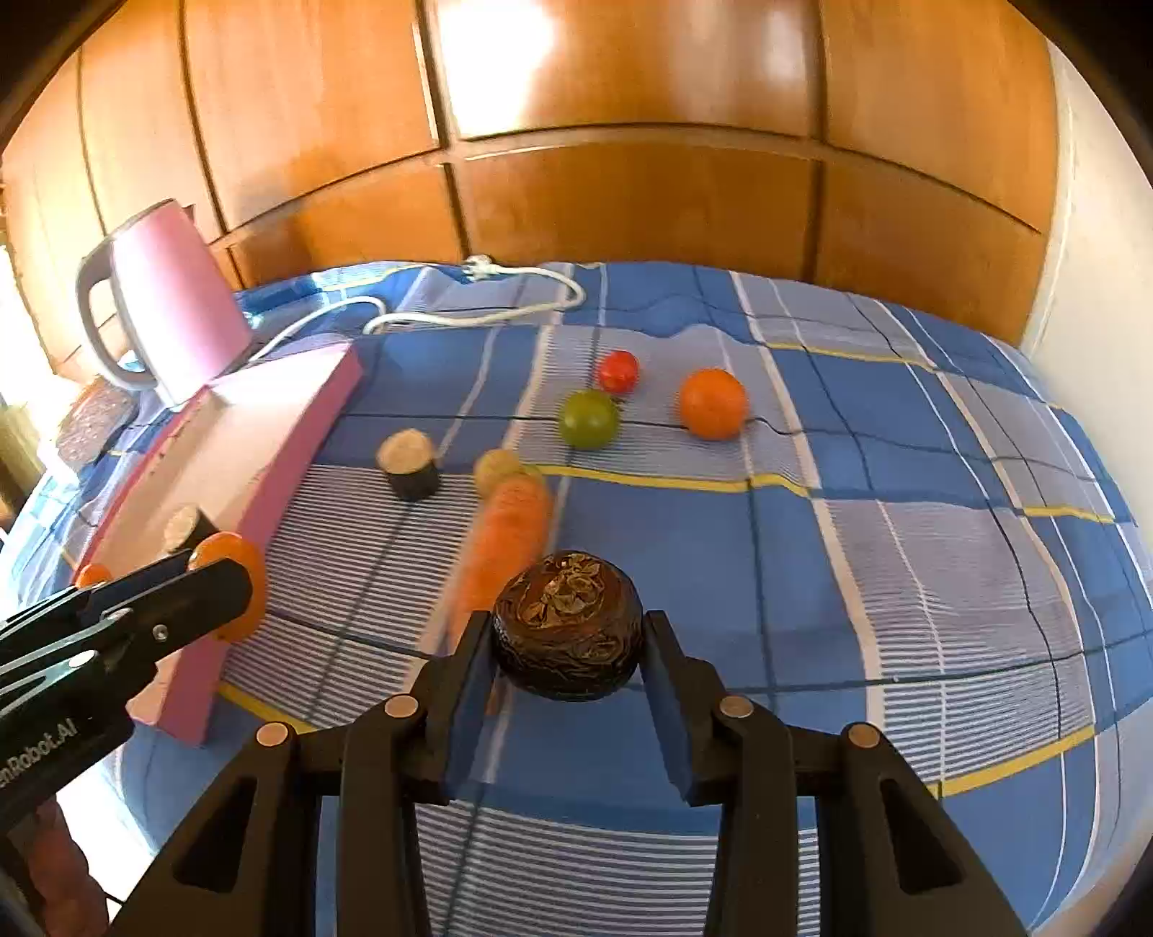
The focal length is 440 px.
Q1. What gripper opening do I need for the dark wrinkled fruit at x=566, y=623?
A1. I'd put it at 3.8 centimetres.

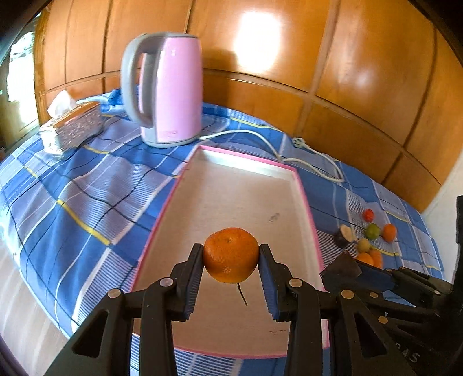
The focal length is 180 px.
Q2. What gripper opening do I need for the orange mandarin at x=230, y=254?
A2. I'd put it at 3.6 centimetres.

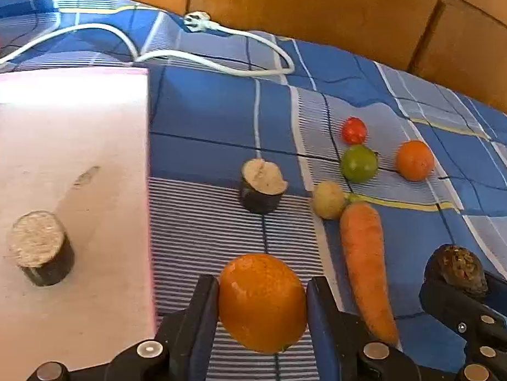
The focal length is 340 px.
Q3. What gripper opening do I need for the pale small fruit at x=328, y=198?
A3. I'd put it at 2.6 centimetres.

